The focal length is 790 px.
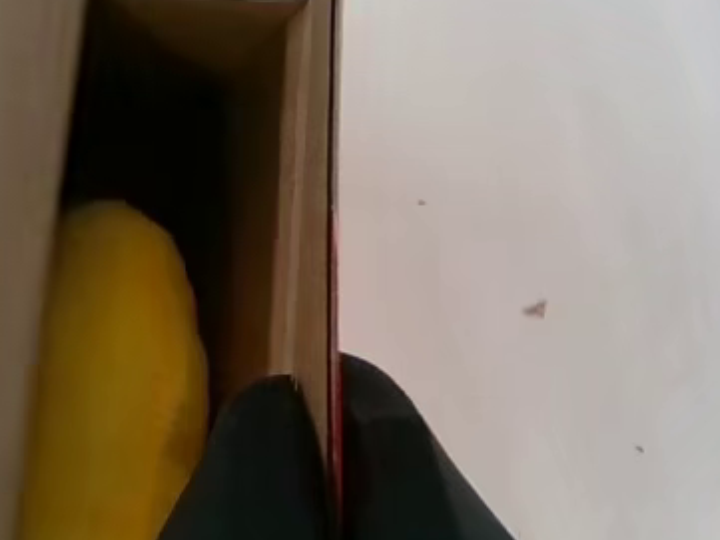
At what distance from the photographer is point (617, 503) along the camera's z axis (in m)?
0.192

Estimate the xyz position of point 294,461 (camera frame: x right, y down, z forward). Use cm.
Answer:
(-0.6, 1.7, 6.9)

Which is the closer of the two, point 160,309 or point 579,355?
point 160,309

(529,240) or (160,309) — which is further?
(529,240)

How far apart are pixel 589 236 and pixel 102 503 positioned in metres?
0.143

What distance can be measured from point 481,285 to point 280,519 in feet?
0.478

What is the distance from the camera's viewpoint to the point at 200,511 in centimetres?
6.3

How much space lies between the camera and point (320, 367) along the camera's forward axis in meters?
0.077

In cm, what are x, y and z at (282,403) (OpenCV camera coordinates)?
(-0.8, 1.3, 7.6)

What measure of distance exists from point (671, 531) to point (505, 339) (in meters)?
0.059

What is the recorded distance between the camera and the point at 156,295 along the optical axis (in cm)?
12.1

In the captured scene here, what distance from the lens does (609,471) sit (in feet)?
0.634

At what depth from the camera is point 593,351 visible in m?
0.199

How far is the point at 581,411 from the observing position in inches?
7.72

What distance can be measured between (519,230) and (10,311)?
0.142 m

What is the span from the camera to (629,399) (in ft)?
0.644

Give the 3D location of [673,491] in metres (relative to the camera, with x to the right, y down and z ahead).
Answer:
(0.074, 0.053, 0.192)

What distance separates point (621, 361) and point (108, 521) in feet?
0.454

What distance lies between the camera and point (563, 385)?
197mm
